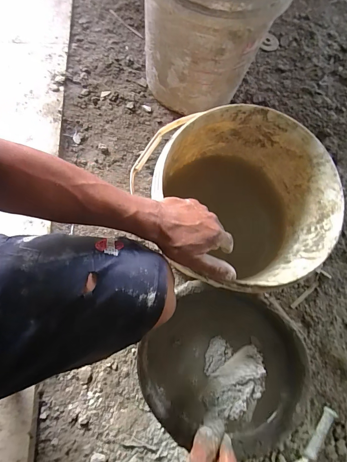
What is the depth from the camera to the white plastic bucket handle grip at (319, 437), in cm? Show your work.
Edge pixels: (332, 409), (307, 461)
Physical size across the line of sight ~ 9.0 cm
Apparent size = sqrt((332 - 307)**2 + (461 - 409)**2) = 58 px
Focal length ~ 300 px
Depth = focal length * physical size / apparent size = 300 * 9.0 / 58 = 46.6 cm
